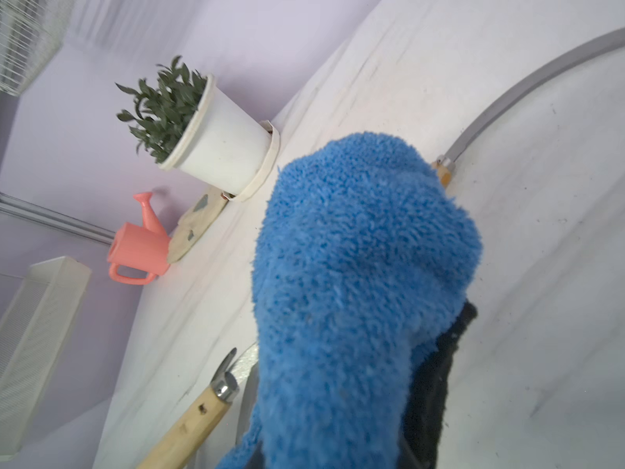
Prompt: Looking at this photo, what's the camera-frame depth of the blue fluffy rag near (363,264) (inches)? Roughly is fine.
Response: 2 inches

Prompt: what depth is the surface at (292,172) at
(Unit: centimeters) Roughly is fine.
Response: 9 centimeters

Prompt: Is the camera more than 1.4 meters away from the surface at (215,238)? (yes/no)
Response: no

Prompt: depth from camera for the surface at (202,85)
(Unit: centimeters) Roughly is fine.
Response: 42 centimeters

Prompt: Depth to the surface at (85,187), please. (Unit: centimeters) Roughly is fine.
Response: 69 centimeters

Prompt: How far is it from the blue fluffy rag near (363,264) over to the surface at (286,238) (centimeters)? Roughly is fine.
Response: 2 centimeters

